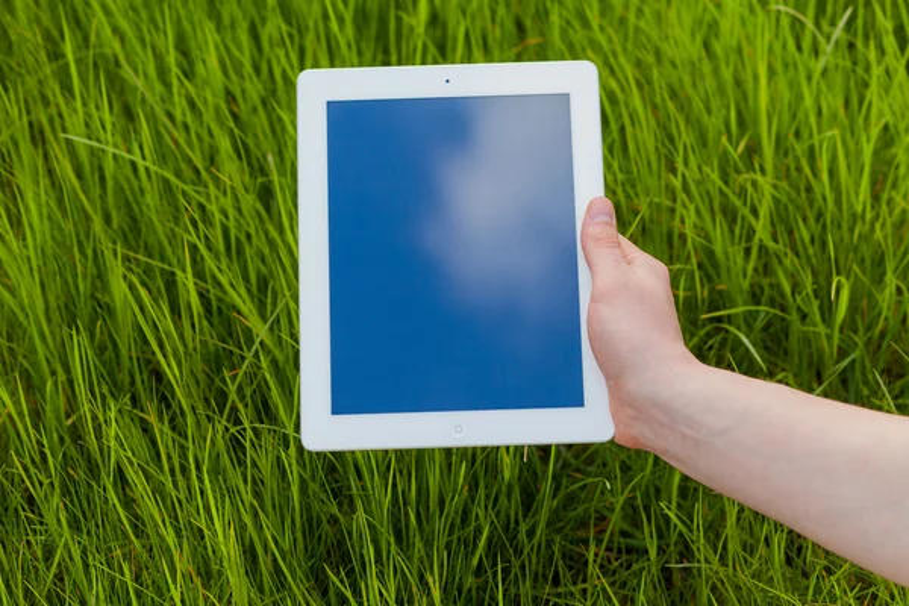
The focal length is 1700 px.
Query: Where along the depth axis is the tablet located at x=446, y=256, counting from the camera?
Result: 106.2cm
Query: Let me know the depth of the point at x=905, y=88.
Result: 133.2cm
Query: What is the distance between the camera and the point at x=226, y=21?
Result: 141.4cm
